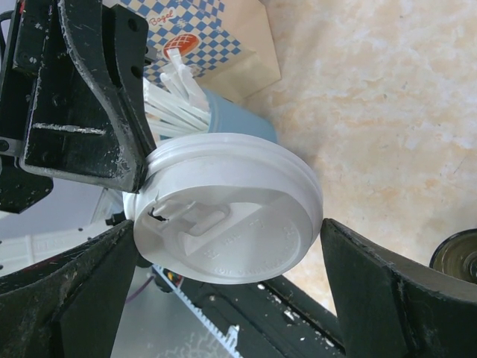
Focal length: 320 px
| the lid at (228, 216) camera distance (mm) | 140 |
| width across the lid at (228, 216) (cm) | 8.5 |
